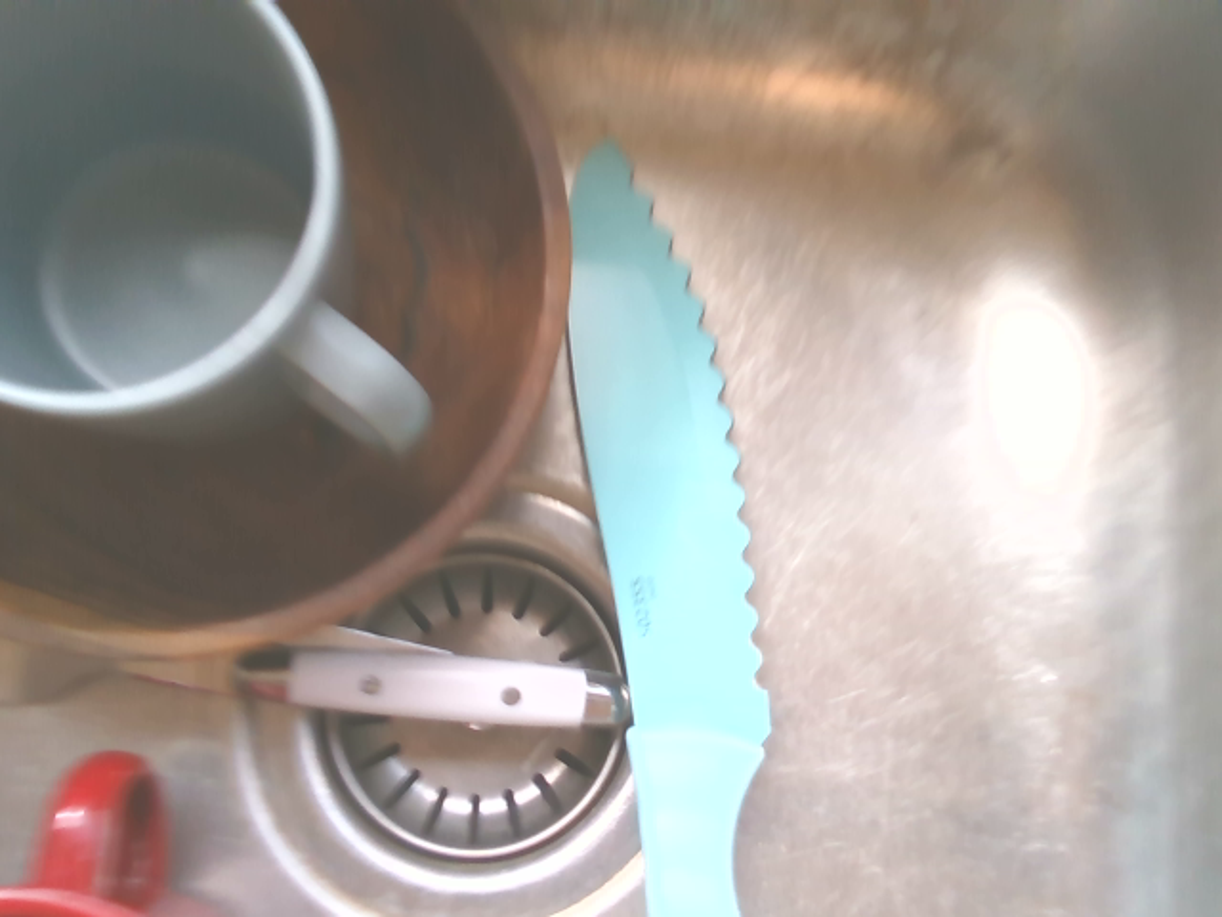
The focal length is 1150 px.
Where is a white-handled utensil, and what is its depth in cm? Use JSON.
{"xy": [449, 688], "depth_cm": 28.4}
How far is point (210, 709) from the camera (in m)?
0.29
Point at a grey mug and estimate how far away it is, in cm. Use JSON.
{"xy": [161, 230], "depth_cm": 28.0}
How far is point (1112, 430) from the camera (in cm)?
30.7
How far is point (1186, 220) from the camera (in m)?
0.29
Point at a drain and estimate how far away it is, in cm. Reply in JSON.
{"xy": [466, 765], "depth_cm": 29.9}
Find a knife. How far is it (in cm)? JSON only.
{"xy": [671, 554], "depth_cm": 30.0}
